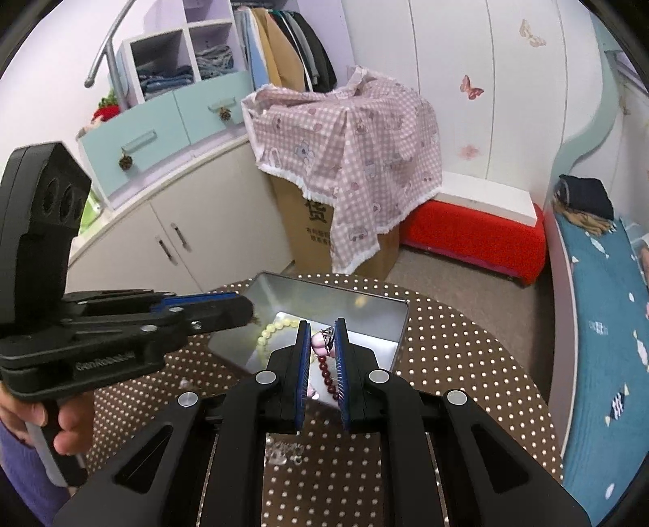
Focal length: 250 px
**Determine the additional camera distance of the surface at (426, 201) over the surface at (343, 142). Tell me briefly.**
About 40.8 cm further away.

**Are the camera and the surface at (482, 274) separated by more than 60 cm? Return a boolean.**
True

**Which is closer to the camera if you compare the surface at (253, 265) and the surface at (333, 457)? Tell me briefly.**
The surface at (333, 457), I think.

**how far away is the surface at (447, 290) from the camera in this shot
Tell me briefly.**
About 111.5 cm from the camera.

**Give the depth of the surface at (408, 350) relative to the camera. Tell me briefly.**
Looks like 22.2 cm.

